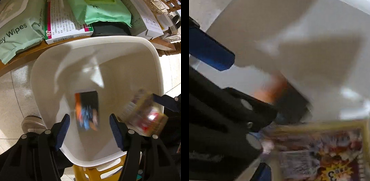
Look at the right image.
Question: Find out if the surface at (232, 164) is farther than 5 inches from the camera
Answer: no

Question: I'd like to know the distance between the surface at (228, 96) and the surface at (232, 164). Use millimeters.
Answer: Around 30 millimeters.

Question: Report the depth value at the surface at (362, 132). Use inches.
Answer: 3.8 inches, roughly.

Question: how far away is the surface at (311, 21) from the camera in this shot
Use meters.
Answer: Close to 0.204 meters.

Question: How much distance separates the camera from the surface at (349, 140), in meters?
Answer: 0.098 meters from the camera.

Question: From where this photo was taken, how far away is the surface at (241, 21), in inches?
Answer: About 7.4 inches from the camera.

